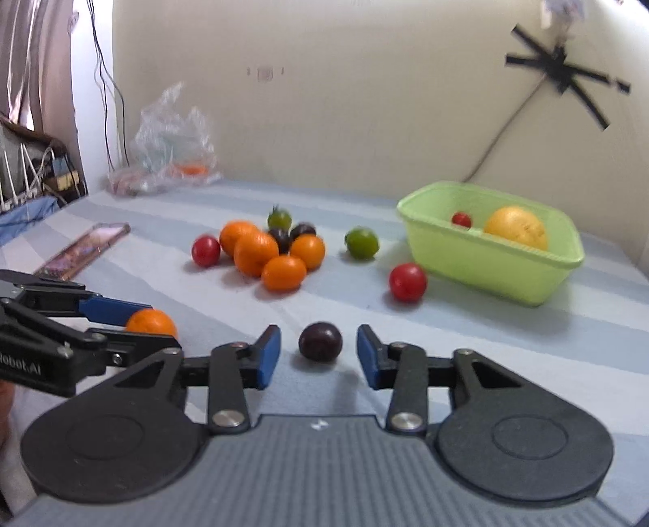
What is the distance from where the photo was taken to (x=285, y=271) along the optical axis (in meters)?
0.227

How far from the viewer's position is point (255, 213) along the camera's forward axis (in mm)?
406

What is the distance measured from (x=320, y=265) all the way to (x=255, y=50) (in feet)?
1.492

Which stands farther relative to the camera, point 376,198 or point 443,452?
point 376,198

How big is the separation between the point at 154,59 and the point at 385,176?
0.641 meters

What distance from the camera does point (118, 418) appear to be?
0.159 feet

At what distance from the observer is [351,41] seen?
39.1 centimetres

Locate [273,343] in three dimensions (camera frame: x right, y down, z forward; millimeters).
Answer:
(-18, 33, 117)

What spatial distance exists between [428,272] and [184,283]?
8.69 inches

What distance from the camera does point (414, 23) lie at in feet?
1.102

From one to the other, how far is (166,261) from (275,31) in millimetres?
444

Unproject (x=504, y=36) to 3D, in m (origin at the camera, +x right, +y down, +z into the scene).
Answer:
(0.274, -0.332, 0.286)

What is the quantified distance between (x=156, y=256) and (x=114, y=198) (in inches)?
15.30

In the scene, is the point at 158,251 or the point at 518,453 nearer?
the point at 518,453

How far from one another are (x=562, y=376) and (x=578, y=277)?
0.540 ft

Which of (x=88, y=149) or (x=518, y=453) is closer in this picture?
(x=518, y=453)

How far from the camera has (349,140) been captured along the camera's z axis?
0.481 meters

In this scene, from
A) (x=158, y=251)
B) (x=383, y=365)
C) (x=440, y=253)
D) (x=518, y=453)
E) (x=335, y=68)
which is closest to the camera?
(x=518, y=453)

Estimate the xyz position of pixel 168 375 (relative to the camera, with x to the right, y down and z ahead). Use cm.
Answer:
(-4.1, 3.1, 7.1)

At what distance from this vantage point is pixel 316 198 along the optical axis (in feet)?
1.535

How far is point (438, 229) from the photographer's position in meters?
0.229

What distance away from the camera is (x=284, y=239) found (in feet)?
0.925

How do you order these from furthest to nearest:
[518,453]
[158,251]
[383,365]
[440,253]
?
[158,251], [440,253], [383,365], [518,453]
